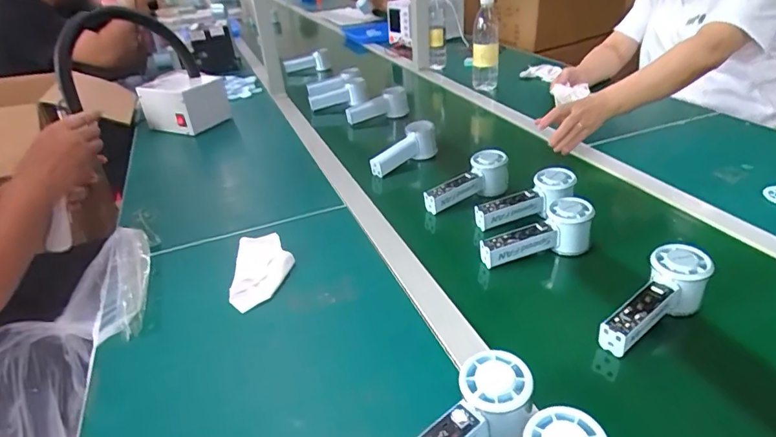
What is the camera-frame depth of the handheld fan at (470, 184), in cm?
77.4
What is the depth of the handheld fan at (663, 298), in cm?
51.9
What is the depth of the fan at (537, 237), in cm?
63.9
